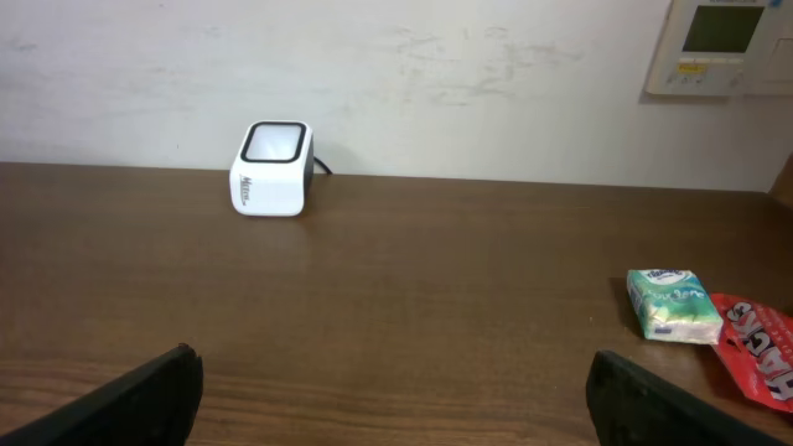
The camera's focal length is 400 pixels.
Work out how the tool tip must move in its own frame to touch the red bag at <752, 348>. right: 26.7 cm, down: 13.8 cm, forward: 16.1 cm
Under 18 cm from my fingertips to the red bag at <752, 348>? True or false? false
